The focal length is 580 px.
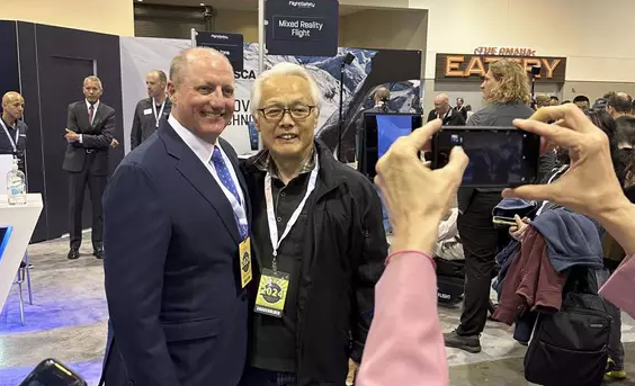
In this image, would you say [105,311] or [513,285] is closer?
[513,285]

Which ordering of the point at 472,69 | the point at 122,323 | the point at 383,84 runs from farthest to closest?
1. the point at 472,69
2. the point at 383,84
3. the point at 122,323

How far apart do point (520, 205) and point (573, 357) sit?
0.96 metres

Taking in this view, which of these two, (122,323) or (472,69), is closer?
(122,323)

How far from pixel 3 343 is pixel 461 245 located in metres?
3.21

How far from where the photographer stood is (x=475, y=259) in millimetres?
3492

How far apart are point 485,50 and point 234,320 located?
11661 millimetres

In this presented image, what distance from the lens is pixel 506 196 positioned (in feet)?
2.78

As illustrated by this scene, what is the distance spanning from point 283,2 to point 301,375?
3.45 metres

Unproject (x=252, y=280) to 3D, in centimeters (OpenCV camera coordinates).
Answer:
(-19, 26, 169)

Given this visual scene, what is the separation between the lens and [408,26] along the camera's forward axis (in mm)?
12274

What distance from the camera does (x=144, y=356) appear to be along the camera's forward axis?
138cm

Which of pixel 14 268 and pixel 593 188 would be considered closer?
pixel 593 188

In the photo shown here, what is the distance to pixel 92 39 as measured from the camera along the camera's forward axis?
692 centimetres

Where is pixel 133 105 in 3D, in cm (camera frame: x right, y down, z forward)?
(-243, -116, 759)

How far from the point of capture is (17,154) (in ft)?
18.5

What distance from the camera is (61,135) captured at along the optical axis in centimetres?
653

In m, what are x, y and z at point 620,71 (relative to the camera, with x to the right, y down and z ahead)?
(6.75, -2.70, 12.99)

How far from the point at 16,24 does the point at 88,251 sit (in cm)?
249

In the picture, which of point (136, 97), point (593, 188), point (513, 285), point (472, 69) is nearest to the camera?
point (593, 188)

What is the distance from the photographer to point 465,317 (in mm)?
3651

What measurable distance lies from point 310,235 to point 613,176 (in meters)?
0.97

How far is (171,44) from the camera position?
7731 mm
